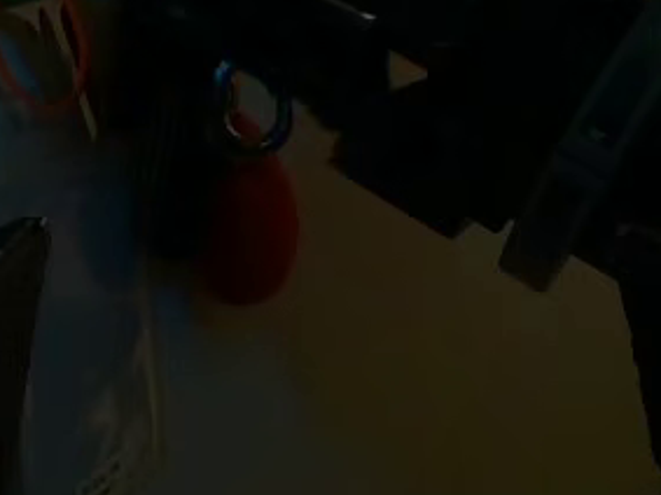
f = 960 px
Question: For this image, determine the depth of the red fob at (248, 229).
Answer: 0.213 metres.

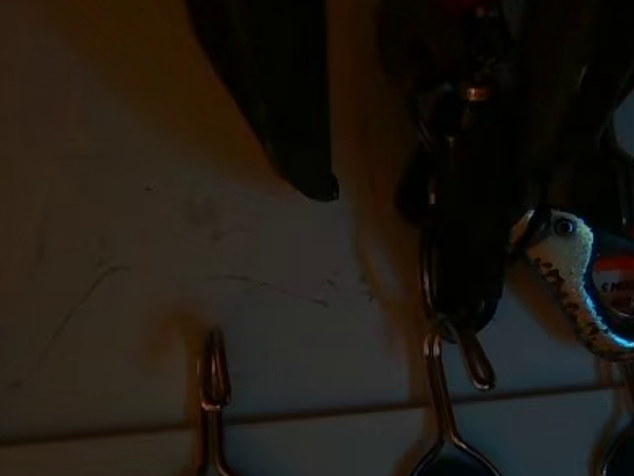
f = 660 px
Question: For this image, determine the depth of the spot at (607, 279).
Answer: 0.114 metres.

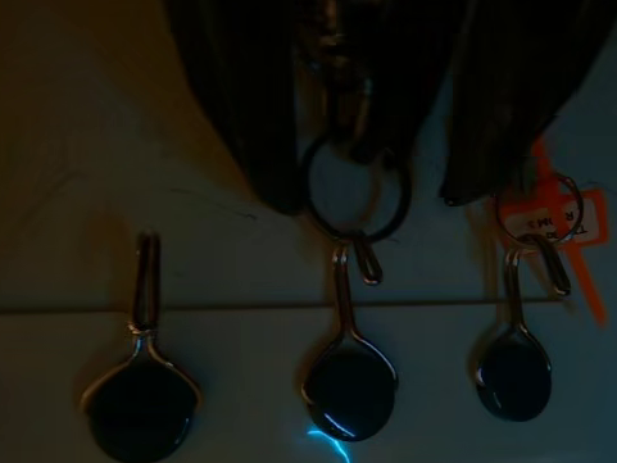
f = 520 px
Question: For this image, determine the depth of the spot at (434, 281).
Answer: 0.109 metres.

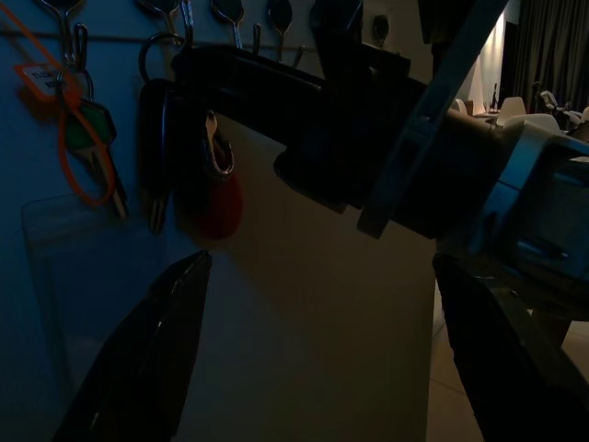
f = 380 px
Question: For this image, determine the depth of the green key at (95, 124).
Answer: 0.143 metres.

